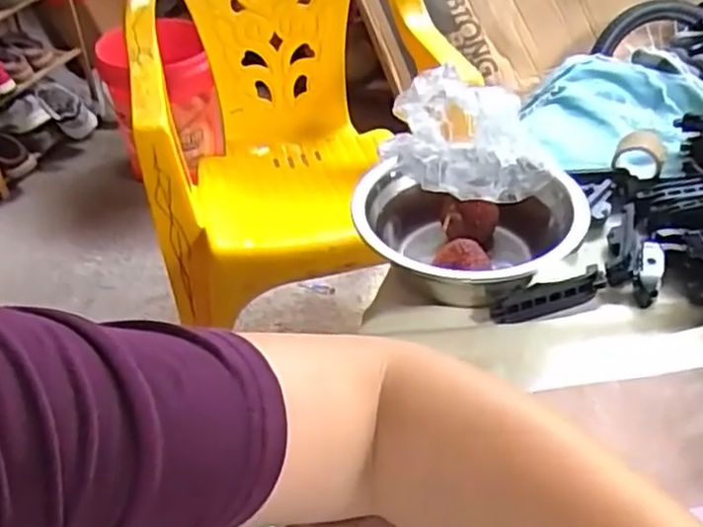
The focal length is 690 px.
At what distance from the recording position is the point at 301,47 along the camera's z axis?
146.9 cm

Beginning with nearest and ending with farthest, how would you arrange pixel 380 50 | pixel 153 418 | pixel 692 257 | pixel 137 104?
pixel 153 418
pixel 692 257
pixel 137 104
pixel 380 50

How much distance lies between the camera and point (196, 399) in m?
0.247

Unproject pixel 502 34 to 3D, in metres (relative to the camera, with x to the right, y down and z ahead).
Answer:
(0.518, -0.790, 2.378)

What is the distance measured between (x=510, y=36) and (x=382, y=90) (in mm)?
490

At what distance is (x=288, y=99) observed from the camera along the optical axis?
1490 mm

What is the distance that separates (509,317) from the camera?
0.401m

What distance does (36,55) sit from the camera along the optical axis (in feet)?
7.247

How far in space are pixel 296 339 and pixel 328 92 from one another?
1.253 meters

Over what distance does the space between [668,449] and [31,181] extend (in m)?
2.246

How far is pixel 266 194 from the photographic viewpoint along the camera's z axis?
4.829ft

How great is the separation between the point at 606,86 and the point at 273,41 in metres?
0.985

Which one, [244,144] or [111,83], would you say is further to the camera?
[111,83]

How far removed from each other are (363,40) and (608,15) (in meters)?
0.825

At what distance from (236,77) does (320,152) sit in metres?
0.239

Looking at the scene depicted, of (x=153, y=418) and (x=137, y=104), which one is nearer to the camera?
(x=153, y=418)

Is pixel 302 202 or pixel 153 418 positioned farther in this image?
pixel 302 202

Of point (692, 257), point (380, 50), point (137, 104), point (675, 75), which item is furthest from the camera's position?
point (380, 50)

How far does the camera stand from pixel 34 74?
85.30 inches

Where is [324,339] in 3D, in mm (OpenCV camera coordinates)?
(-12, 34, 311)

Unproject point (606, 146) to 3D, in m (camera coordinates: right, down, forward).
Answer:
(0.203, -0.093, 0.549)

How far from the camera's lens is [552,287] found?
0.408m

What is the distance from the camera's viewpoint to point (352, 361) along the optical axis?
301 mm
